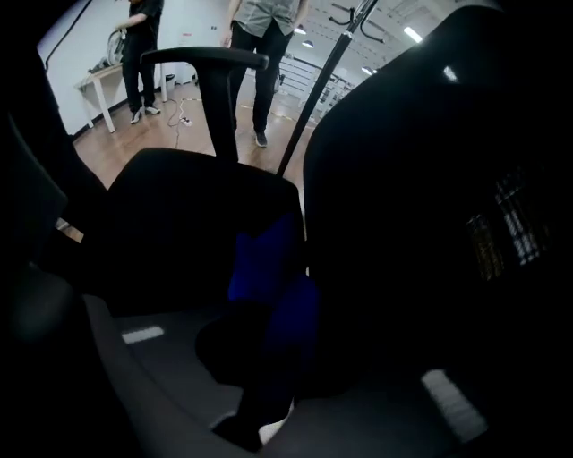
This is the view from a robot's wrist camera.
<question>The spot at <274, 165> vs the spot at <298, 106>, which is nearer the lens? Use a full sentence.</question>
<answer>Out of the spot at <274, 165> and the spot at <298, 106>, closest to the camera is the spot at <274, 165>.</answer>
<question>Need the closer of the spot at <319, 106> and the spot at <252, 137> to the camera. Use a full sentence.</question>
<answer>Between the spot at <319, 106> and the spot at <252, 137>, the lens is nearest to the spot at <252, 137>.</answer>
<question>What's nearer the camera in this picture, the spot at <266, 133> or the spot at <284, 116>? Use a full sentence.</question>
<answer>Between the spot at <266, 133> and the spot at <284, 116>, the one more in the foreground is the spot at <266, 133>.</answer>
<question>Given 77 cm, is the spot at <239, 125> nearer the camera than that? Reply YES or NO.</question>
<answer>NO</answer>
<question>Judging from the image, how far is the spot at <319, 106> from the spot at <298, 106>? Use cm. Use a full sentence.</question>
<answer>Measured point to point, the spot at <319, 106> and the spot at <298, 106> are 123 cm apart.</answer>
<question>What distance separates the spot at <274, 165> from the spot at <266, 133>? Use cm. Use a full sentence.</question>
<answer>The vector from the spot at <274, 165> to the spot at <266, 133> has a length of 57 cm.</answer>
